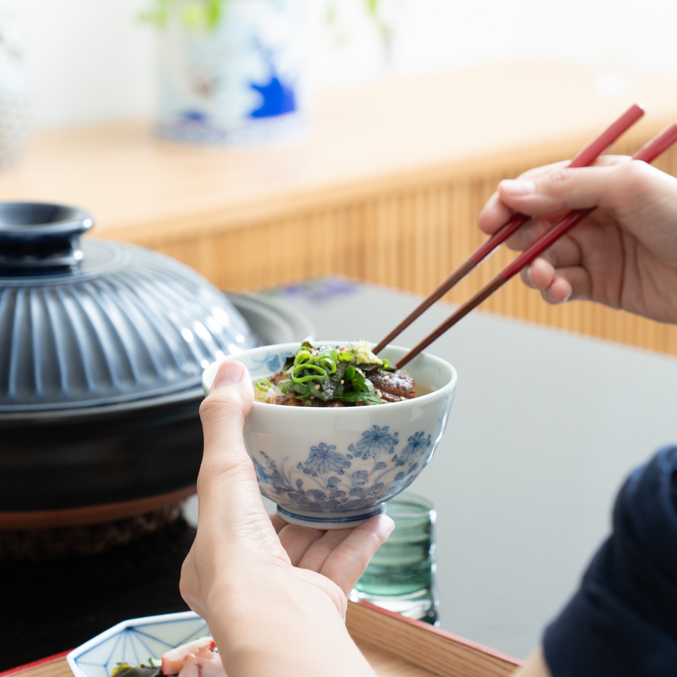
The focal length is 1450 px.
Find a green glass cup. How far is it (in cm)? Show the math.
Pixel: (405, 562)
Endpoints: (398, 612), (414, 493)
Span in the image = sqrt((414 - 398)^2 + (612 - 493)^2) = 120 px
Actual span: about 6.4 cm
Distance from the camera = focal length * actual span / span in the image = 1450 * 6.4 / 120 = 77.3 cm
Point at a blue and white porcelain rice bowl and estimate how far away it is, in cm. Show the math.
Pixel: (342, 442)
Endpoints: (251, 458), (446, 423)
Span in the image = sqrt((446 - 251)^2 + (458 - 423)^2) = 198 px
Actual span: about 8.8 cm
Distance from the camera = focal length * actual span / span in the image = 1450 * 8.8 / 198 = 64.4 cm
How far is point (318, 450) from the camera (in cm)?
63.1
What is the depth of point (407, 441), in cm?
64.0
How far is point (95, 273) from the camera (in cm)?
82.8
